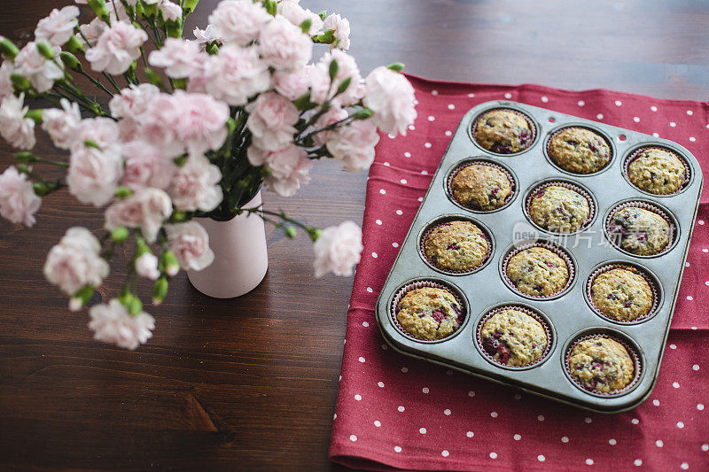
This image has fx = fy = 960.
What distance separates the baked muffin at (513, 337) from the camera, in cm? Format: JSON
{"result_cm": 84.8}
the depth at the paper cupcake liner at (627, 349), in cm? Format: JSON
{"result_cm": 85.4}
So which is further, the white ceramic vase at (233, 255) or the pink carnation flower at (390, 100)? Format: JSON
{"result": "white ceramic vase"}
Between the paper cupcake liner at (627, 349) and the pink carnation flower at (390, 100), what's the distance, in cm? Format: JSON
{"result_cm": 34.0}
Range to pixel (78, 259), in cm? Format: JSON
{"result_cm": 64.1}
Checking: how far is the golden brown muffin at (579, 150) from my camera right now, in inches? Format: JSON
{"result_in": 38.6}
